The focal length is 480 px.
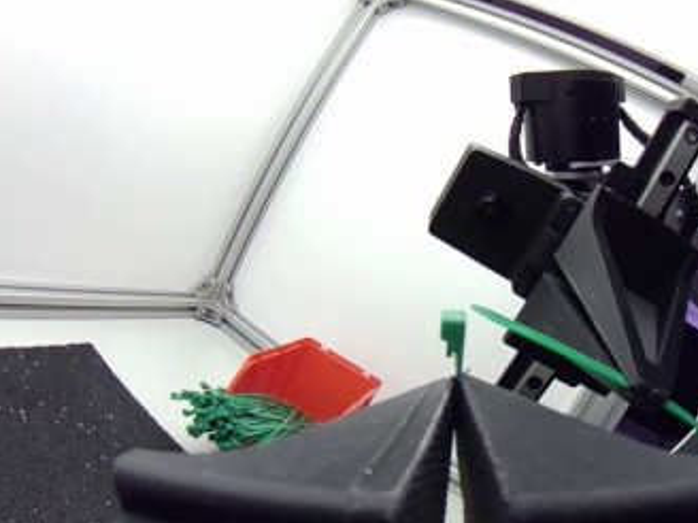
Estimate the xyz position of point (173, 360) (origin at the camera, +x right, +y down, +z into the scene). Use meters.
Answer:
(-0.289, 0.156, 0.737)

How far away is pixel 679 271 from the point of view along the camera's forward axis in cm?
14.0

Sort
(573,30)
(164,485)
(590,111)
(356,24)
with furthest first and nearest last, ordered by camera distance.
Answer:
(356,24), (573,30), (590,111), (164,485)

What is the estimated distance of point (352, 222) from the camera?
88.9 cm

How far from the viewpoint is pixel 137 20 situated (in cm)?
56.5

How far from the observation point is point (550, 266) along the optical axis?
0.178m

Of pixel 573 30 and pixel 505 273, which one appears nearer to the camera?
pixel 505 273

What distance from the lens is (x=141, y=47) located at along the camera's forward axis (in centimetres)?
59.8

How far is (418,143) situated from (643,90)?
0.412 m

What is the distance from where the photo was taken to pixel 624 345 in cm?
10.3

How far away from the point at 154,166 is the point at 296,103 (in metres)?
0.326

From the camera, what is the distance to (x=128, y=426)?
50.8cm

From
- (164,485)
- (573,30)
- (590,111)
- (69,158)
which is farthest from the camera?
(573,30)

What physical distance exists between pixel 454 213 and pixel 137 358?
633 mm

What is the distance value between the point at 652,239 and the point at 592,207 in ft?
0.085

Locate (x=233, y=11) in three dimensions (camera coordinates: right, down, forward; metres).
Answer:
(-0.204, -0.392, 0.688)

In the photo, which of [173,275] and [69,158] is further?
[173,275]

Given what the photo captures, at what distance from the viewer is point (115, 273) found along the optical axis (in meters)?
0.771

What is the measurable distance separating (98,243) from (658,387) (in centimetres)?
78.8

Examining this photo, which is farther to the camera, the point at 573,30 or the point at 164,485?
the point at 573,30

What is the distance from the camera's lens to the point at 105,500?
1.249ft

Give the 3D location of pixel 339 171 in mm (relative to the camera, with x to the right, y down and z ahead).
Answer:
(-21, -171, 908)

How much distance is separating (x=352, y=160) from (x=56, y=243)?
0.548 meters
